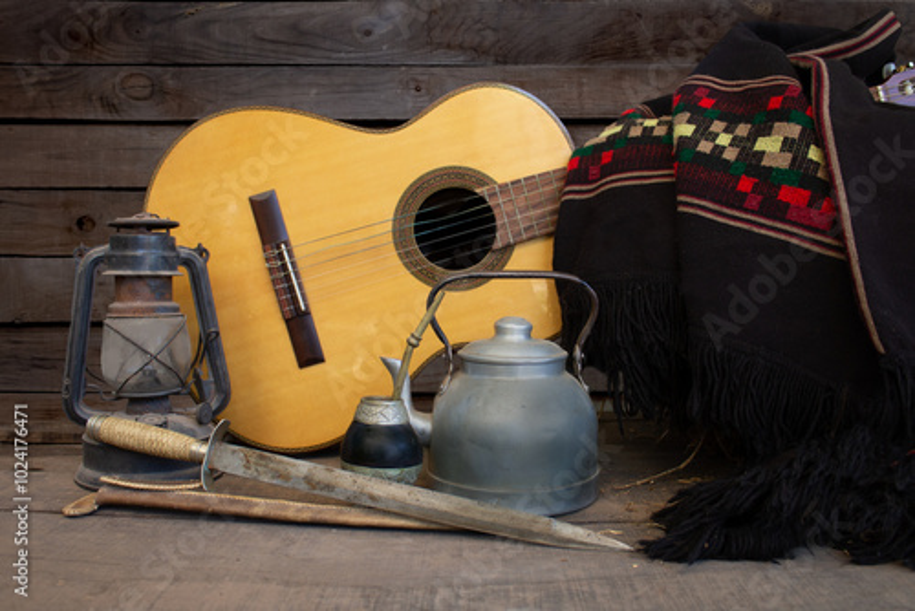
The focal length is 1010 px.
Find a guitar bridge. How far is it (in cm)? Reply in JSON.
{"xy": [286, 278], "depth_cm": 107.1}
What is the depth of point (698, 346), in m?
0.917
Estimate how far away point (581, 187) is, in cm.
105.3
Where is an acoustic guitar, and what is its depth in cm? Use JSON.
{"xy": [359, 246], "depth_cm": 107.9}
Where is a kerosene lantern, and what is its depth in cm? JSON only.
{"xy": [143, 352], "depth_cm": 96.8}
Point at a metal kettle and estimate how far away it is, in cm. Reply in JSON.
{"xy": [511, 418], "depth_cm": 87.6}
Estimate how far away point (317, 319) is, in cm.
106.5
